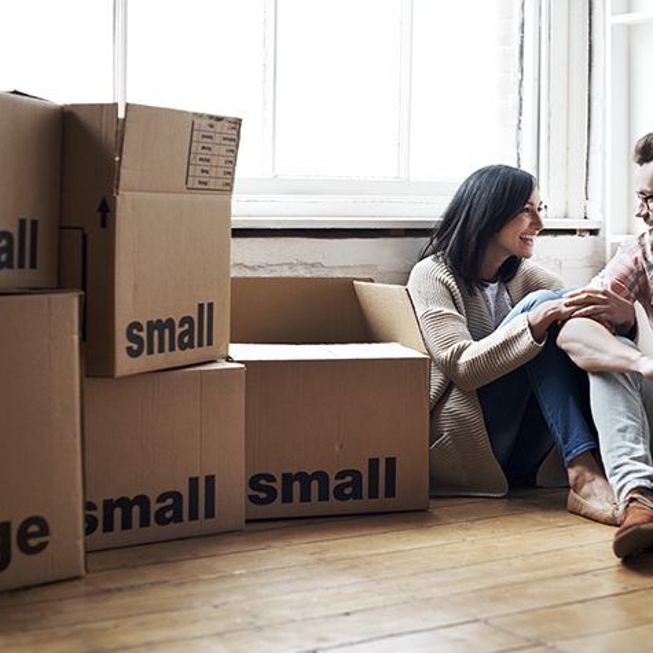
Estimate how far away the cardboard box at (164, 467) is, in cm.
188.1
